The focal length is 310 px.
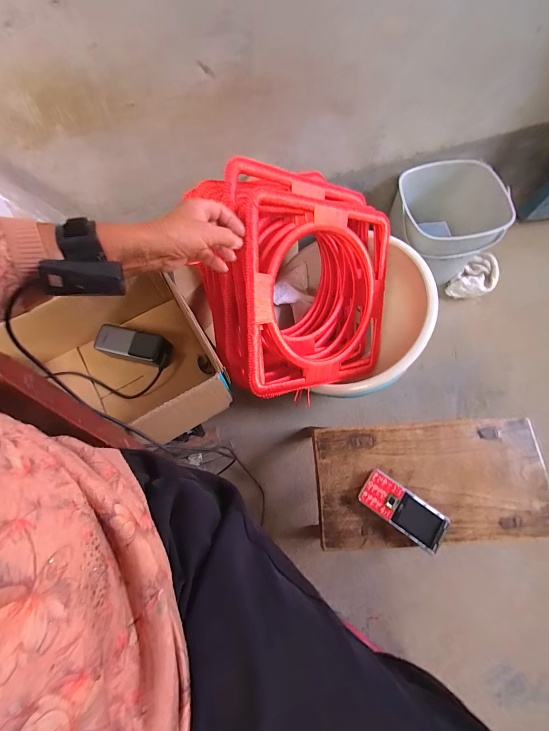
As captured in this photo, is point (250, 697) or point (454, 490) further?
point (454, 490)

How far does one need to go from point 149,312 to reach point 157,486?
431 mm

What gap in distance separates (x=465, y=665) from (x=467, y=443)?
0.534 metres

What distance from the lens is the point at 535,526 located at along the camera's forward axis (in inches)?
17.76

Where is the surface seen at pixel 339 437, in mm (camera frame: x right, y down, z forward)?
(105, 117, 494)

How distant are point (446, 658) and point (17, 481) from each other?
0.887 metres

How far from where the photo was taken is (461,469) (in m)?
0.479

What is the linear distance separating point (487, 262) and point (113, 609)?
1.128 m

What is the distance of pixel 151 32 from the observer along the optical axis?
41.8cm

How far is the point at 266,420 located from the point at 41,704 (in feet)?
2.193

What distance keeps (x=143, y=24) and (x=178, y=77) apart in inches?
2.66

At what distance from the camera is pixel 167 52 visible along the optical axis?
44.0 cm

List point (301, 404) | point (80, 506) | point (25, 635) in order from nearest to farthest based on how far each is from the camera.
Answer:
point (25, 635) → point (80, 506) → point (301, 404)

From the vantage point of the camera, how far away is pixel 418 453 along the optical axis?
1.589 ft

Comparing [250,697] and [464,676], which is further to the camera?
[464,676]

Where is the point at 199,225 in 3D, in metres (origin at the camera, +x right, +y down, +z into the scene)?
(-0.086, -0.161, 0.350)

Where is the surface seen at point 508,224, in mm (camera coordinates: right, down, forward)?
(537, -324, 701)

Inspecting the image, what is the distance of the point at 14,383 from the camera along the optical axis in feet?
0.765

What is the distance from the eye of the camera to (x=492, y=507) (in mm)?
460

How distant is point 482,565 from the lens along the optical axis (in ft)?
2.225

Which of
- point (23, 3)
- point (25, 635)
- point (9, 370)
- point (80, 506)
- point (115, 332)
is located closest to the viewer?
point (25, 635)

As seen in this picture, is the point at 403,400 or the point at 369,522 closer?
the point at 369,522

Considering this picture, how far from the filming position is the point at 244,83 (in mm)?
508
